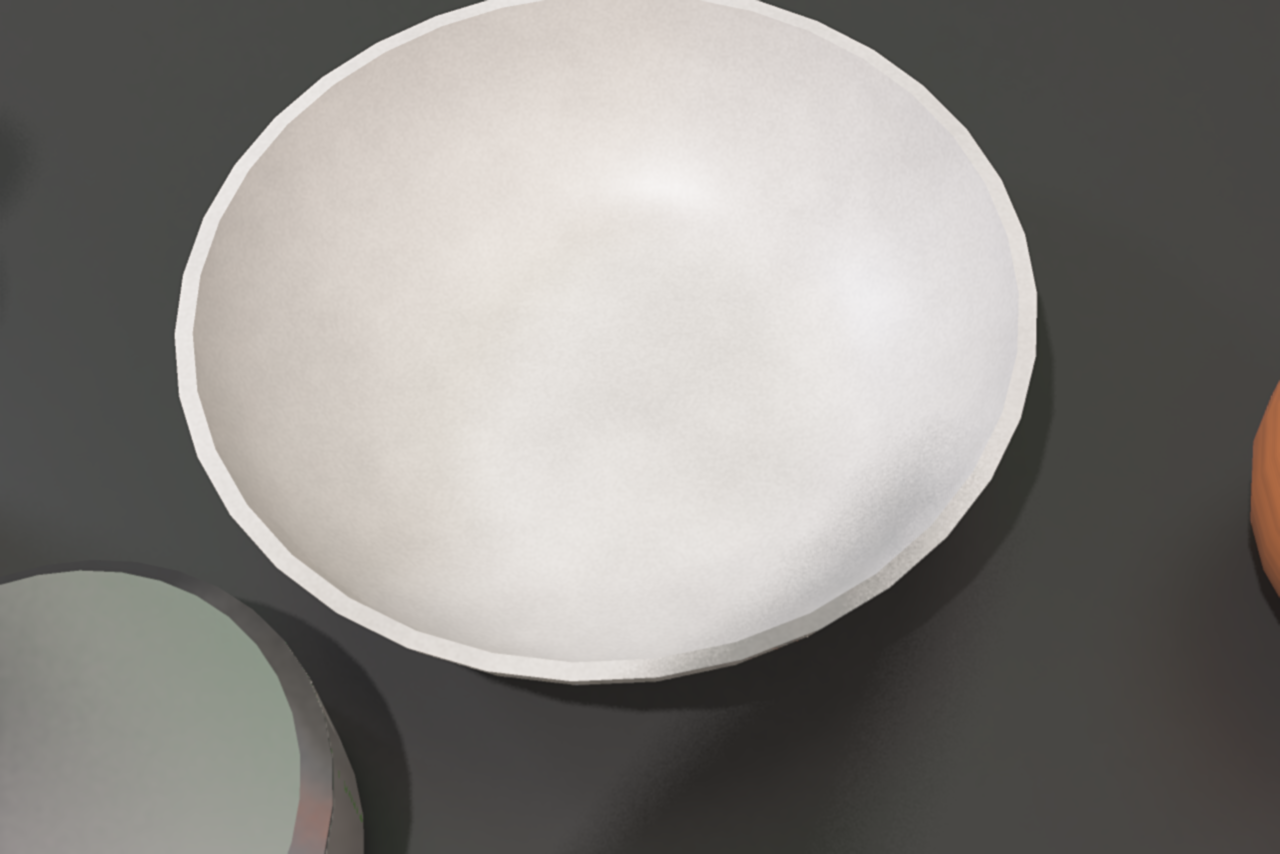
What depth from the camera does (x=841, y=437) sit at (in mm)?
305

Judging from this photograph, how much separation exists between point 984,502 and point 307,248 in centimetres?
13.5

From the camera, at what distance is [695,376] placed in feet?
1.037

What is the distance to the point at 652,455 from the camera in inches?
12.09

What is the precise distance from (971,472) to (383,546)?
0.101 metres

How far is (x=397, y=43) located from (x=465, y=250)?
4.2 centimetres

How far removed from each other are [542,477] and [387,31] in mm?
126

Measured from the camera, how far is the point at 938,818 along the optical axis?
10.74 inches

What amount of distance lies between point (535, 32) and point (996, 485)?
126 millimetres

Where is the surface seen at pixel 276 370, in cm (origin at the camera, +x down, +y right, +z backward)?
(-1.0, -6.6, -30.1)

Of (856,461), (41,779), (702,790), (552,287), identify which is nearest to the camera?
(41,779)

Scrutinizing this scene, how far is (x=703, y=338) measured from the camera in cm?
32.1

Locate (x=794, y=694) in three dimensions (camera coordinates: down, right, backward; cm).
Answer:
(4.6, 2.7, -28.5)

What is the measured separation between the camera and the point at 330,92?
12.35 inches

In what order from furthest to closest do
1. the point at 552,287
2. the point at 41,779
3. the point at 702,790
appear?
the point at 552,287, the point at 702,790, the point at 41,779

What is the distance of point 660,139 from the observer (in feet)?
1.099

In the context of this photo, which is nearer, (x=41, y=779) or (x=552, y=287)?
(x=41, y=779)

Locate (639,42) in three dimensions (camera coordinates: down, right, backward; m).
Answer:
(-0.076, 0.000, -0.329)

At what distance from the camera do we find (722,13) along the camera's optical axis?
0.322 meters

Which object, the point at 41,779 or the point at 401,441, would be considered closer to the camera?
the point at 41,779

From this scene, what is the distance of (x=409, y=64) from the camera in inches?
12.66

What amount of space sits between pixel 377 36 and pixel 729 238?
0.101m
